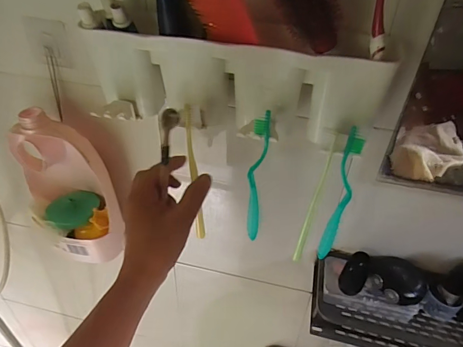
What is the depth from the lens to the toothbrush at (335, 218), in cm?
37.0
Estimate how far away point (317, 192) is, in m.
0.372
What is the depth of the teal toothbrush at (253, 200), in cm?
38.6
